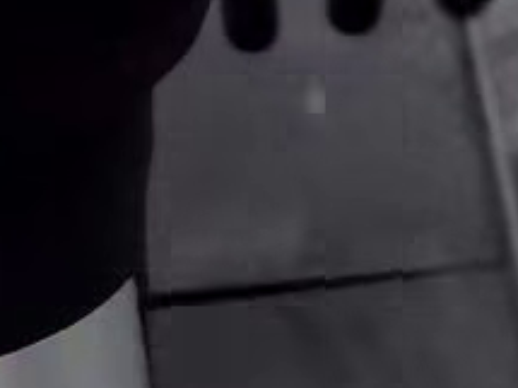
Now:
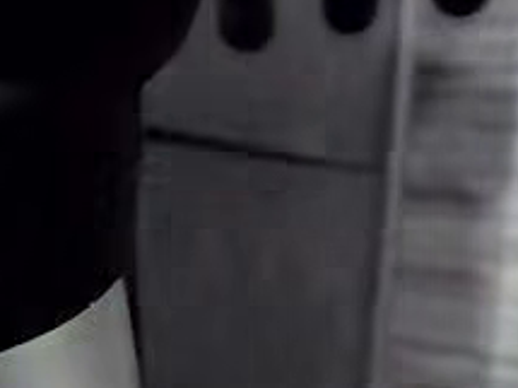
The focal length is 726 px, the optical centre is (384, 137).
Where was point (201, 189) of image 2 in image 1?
[340, 309]
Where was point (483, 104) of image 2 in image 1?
out of view
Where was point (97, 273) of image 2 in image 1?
on the gripper
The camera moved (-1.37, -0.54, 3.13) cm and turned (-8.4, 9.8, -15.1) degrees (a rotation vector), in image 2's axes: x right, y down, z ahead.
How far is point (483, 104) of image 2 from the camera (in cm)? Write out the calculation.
Match in image 1: out of view, so can't triangulate
Depth ≈ 63.9 cm
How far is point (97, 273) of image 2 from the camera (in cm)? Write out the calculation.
Match in image 1: it moves with the camera, so can't triangulate
Depth ≈ 6.5 cm
